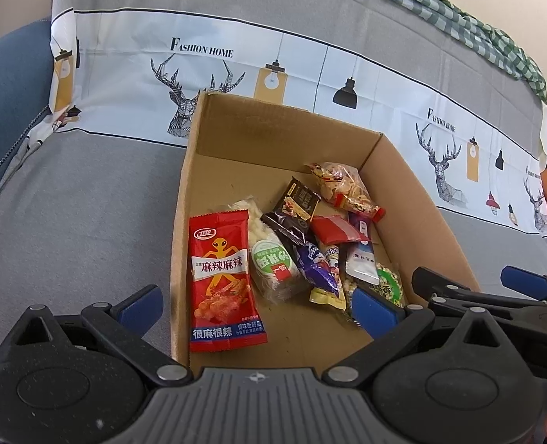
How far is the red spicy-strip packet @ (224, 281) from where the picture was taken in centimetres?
26
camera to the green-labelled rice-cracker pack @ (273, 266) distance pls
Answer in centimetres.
28
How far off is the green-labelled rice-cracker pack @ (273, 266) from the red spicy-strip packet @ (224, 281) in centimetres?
5
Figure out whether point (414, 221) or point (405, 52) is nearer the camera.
point (414, 221)
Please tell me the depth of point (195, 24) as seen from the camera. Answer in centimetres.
45
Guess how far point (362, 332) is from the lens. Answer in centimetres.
28
